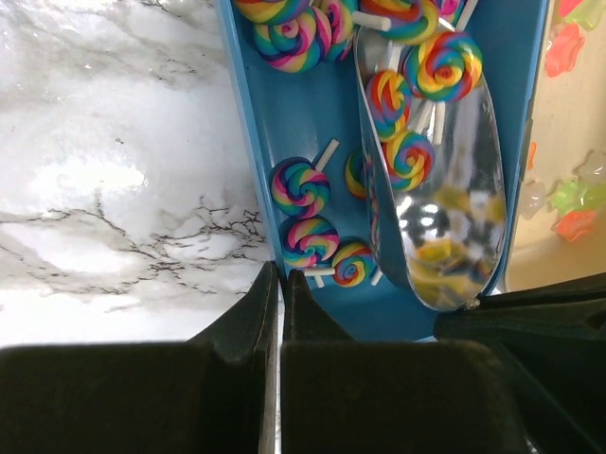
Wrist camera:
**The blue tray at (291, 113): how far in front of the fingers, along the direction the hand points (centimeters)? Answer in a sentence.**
Depth-wise, along the approach, the blue tray at (291, 113) lies in front of the fingers by 5.5 centimeters.

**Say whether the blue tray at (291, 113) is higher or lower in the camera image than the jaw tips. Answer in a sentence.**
In the camera image, the blue tray at (291, 113) appears higher than the jaw tips.

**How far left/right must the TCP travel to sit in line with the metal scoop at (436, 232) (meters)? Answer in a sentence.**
In the left-right direction, the metal scoop at (436, 232) is displaced from the claw by 0.062 meters to the right.

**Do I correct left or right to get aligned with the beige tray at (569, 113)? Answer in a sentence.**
Measured against the claw, the beige tray at (569, 113) lies right.

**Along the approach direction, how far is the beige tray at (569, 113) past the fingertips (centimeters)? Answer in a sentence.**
Counting only the direction the gripper points, the beige tray at (569, 113) is ahead of the jaw tips by 8.4 centimeters.

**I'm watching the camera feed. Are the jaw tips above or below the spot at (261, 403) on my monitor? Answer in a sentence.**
In the image, the jaw tips are above the spot at (261, 403).

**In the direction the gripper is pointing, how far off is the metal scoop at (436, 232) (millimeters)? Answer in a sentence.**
Projected onto the approach axis, the distance from the fingertips to the metal scoop at (436, 232) comes to 19 millimeters.

